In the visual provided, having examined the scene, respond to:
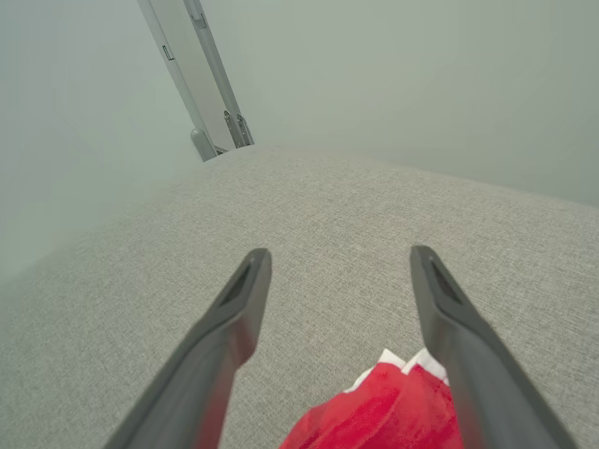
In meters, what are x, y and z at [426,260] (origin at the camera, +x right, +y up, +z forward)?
(0.035, -0.010, 0.096)

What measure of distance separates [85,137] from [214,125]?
1.194 feet

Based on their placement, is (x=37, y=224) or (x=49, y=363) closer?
(x=49, y=363)

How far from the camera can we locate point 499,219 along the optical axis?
10.16 inches

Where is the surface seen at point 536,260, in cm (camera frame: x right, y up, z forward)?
(15.3, -2.3, 21.5)

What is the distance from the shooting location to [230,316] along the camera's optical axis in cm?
8.3

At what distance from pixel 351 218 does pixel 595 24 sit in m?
0.399

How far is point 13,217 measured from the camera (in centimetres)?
78.1

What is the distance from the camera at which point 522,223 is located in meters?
0.248

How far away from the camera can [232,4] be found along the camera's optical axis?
32.31 inches

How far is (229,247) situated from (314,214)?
80mm

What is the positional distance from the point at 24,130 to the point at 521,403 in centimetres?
94.8

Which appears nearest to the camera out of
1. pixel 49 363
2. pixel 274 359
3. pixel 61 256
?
pixel 274 359

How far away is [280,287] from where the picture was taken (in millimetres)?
253

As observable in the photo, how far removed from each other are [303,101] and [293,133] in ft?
0.393

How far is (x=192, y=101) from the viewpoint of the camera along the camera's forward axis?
1.012 metres

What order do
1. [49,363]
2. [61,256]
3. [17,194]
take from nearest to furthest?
1. [49,363]
2. [61,256]
3. [17,194]

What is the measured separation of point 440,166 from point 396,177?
0.358 metres

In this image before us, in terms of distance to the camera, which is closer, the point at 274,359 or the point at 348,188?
the point at 274,359

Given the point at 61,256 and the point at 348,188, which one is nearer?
the point at 348,188

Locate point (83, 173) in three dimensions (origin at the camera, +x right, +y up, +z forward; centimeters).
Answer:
(-50.4, 12.0, 86.2)

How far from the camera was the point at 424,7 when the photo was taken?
0.525m

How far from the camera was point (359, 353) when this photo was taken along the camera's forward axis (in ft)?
0.638
